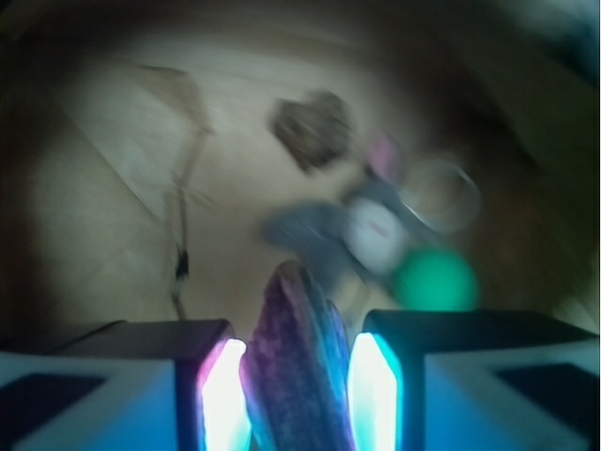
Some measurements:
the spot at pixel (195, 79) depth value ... 14cm
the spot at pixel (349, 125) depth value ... 16cm
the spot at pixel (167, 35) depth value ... 13cm
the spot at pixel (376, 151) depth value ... 16cm
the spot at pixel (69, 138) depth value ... 14cm
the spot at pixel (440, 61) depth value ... 15cm
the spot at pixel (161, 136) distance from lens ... 15cm
